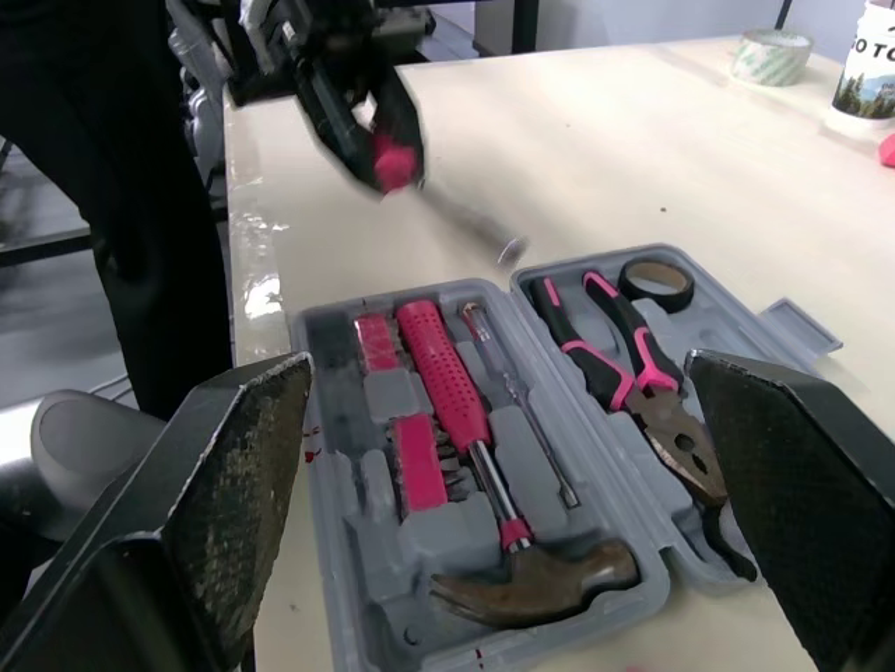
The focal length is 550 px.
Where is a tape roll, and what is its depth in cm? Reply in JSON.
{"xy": [772, 56], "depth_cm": 58.7}
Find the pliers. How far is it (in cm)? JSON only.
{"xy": [648, 392], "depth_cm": 25.9}
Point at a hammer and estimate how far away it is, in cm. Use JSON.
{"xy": [548, 588], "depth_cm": 19.2}
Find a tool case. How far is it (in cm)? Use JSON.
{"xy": [381, 552], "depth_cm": 20.8}
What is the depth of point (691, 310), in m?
0.304
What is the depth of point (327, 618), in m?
0.186
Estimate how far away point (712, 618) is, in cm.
19.7
